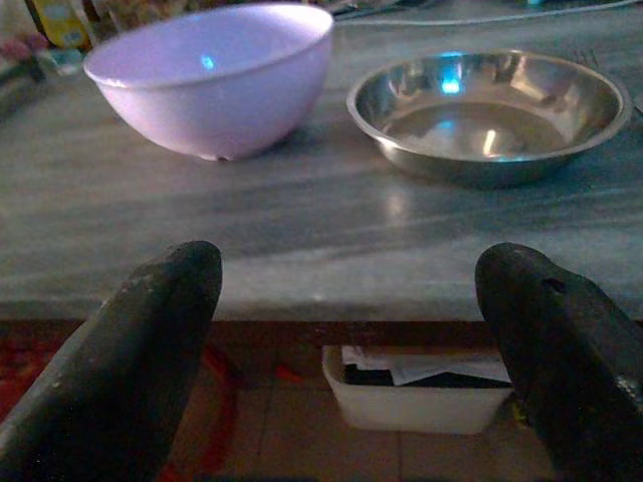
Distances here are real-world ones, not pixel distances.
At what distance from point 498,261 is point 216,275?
6.7cm

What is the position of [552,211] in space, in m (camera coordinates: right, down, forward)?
(0.107, -0.017, 0.189)

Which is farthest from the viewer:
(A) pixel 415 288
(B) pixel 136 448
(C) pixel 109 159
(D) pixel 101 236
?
(C) pixel 109 159

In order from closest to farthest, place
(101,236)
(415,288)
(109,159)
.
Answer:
(415,288) < (101,236) < (109,159)

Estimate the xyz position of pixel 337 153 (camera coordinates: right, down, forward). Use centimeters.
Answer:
(0.8, -5.7, 24.5)

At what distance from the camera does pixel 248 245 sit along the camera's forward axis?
0.647ft

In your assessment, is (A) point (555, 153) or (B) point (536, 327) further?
(A) point (555, 153)

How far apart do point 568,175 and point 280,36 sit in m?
0.20

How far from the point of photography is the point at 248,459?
2.645 ft

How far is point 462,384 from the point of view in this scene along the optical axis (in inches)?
26.04

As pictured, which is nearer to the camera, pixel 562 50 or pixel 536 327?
pixel 536 327

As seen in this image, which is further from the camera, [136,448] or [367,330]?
[367,330]

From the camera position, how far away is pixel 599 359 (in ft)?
0.20

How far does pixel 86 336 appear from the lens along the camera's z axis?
6.2 cm

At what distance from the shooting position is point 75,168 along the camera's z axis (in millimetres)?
277

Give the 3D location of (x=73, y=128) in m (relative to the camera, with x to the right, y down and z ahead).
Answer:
(-0.204, -0.098, 0.327)

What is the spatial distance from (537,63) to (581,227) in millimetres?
119

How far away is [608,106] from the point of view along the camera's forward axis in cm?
19.6

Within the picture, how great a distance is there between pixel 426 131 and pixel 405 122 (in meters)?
0.01

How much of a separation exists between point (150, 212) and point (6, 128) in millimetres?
228

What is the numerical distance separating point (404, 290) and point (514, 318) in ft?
0.28

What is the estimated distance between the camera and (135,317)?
0.07 m

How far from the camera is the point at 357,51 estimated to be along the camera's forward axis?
372mm
